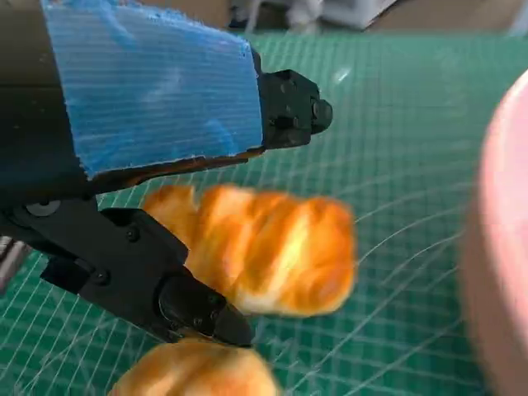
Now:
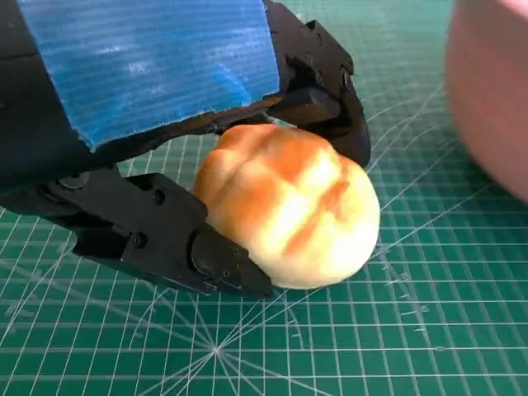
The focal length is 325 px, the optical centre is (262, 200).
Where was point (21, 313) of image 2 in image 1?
out of view
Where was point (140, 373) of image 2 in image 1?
out of view
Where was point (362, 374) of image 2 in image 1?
out of view
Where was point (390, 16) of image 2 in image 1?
[463, 67]
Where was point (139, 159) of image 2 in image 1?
hidden
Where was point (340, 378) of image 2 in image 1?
out of view
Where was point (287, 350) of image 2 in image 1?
out of view
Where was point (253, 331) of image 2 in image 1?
out of view
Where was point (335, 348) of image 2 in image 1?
out of view
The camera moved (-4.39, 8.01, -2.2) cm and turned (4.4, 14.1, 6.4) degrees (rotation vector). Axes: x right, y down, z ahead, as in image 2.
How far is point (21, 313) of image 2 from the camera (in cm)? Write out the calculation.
In image 1: out of view, so can't triangulate
Estimated depth ≈ 13.6 cm
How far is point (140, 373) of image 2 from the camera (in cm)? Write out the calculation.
In image 1: out of view, so can't triangulate
Estimated depth ≈ 12.3 cm
